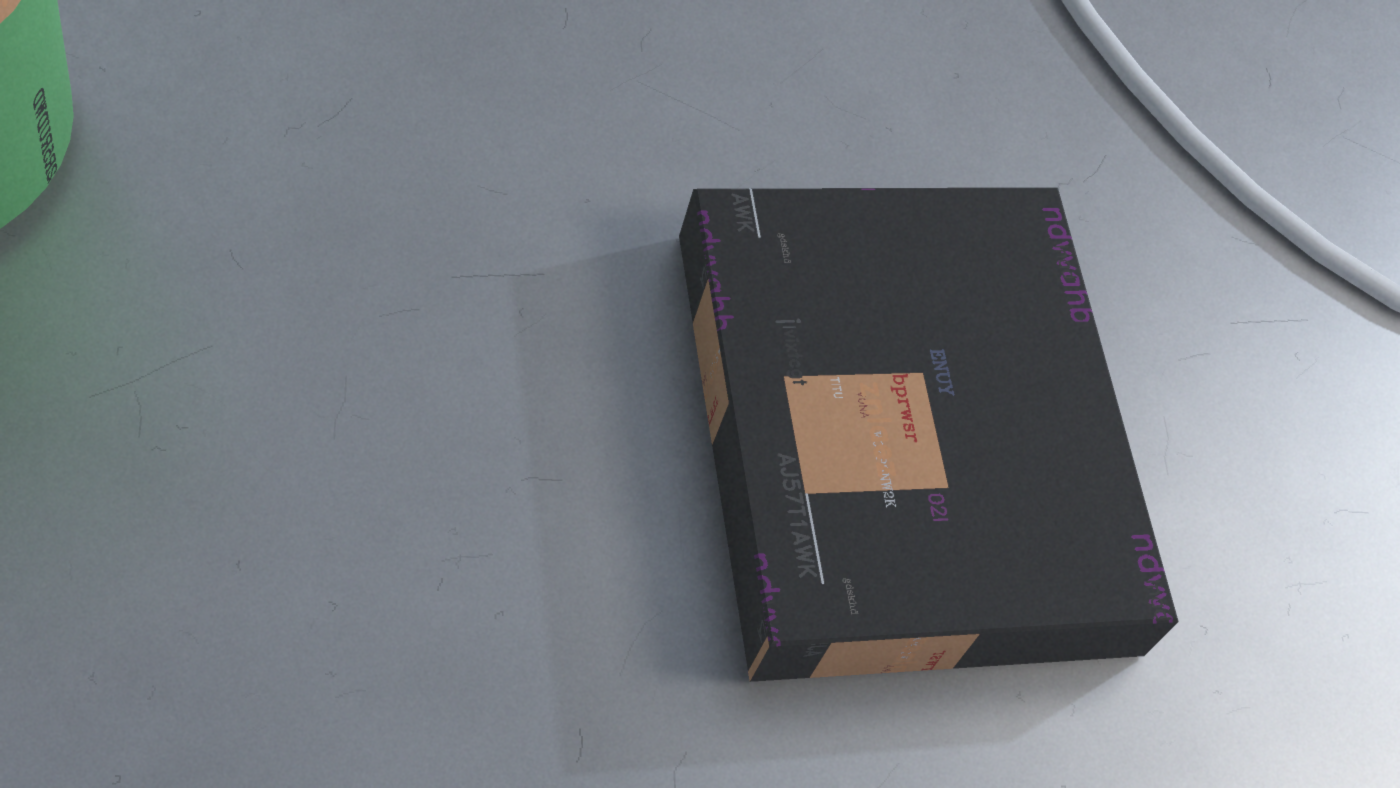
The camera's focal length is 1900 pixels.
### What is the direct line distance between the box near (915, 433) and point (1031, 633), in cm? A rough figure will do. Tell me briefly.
Looks like 5 centimeters.

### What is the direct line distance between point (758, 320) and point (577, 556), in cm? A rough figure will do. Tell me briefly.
Looks like 7 centimeters.

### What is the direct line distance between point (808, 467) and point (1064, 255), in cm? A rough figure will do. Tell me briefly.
Looks like 9 centimeters.

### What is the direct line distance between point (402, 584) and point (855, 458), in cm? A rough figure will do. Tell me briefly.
Looks like 11 centimeters.

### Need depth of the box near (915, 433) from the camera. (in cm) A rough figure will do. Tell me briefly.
Roughly 44 centimeters from the viewpoint.

